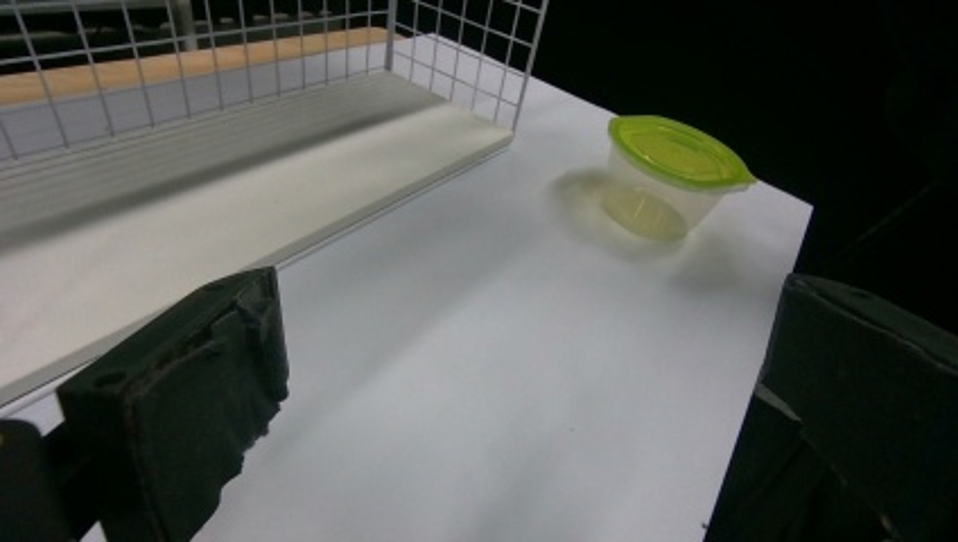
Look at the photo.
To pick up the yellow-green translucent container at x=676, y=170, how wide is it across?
Approximately 94mm.
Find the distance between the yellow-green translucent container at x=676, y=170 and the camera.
Approximately 345mm.
